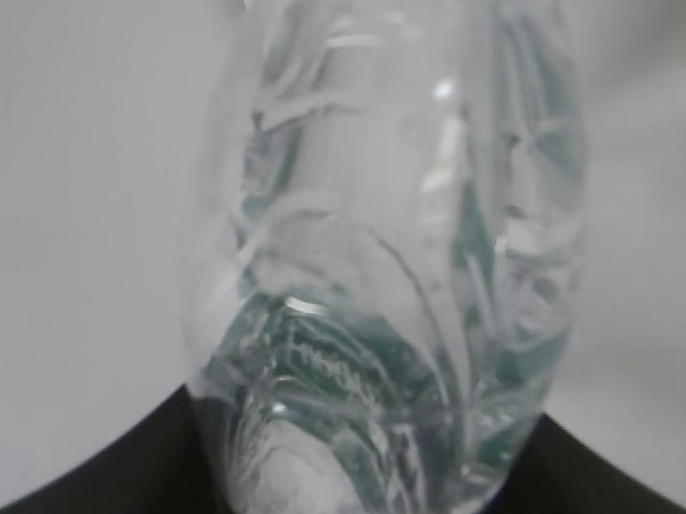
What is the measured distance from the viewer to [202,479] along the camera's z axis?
0.285 feet

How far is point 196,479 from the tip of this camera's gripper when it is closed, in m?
0.045

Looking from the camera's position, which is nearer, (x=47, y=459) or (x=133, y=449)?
(x=133, y=449)

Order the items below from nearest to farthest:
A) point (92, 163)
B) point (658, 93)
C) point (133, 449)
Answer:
point (133, 449)
point (658, 93)
point (92, 163)

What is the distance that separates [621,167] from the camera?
9.02 inches

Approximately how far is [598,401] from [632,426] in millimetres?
19

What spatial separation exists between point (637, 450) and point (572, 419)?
3.6 centimetres

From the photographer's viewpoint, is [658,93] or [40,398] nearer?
[658,93]

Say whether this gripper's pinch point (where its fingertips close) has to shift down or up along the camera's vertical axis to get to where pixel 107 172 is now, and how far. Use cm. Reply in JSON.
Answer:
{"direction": "up", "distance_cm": 7.1}

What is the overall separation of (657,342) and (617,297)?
0.025m

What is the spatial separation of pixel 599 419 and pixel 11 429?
0.331 meters

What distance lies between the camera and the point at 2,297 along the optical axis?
309 mm

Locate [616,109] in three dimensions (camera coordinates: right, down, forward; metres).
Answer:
(0.114, -0.056, 0.224)

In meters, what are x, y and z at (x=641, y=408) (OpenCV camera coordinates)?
(0.142, 0.080, 0.255)

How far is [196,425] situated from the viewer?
86 millimetres

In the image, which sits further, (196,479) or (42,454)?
(42,454)

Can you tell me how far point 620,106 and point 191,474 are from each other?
0.718ft

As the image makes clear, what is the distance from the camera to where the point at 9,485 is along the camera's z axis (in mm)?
311

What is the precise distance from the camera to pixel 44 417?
30.7 centimetres

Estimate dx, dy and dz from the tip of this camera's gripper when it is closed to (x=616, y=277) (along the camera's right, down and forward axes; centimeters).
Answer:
(12.3, -1.6, 12.5)

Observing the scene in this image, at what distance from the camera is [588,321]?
0.869 feet

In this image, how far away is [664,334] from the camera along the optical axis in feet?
0.767

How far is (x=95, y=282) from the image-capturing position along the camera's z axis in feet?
0.976

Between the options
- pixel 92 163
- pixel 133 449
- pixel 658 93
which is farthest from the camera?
pixel 92 163

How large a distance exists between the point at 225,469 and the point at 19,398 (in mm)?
271

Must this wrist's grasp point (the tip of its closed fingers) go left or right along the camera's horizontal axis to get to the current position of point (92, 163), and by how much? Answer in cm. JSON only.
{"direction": "left", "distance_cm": 14.5}

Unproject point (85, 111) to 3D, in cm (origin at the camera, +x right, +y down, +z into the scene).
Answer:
(-14.8, -7.4, 30.0)
